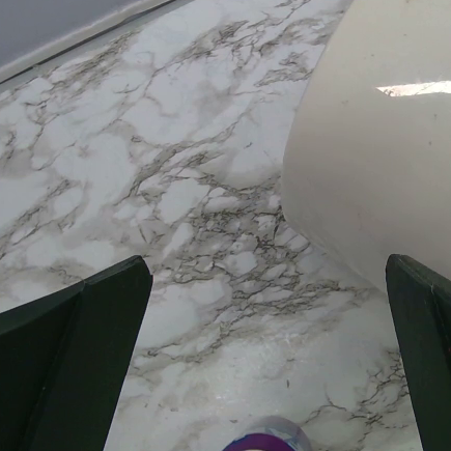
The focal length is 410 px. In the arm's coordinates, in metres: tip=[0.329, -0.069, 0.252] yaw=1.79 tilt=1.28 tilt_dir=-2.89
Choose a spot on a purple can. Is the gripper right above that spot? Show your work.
Purple can: pixel (273, 437)
Going straight down, the gripper lands at: (300, 337)
Error right in the picture ~ -0.013 m
Error up in the picture ~ -0.070 m
Picture right, in the arm's axes = (cos(yaw), sin(yaw)) = (cos(1.79), sin(1.79)) = (-0.217, 0.976)
Picture up, in the arm's axes = (-sin(yaw), cos(yaw)) = (-0.976, -0.217)
Move = error right * picture right + error up * picture up = -0.013 * (-0.217, 0.976) + (-0.070) * (-0.976, -0.217) = (0.071, 0.003) m
Goal = tip + move = (0.329, -0.069) + (0.071, 0.003) = (0.400, -0.066) m
Length of the move = sqrt(0.071**2 + 0.003**2) = 0.071 m
Lined up (within 0.02 m)? 0.071 >= 0.02, so no
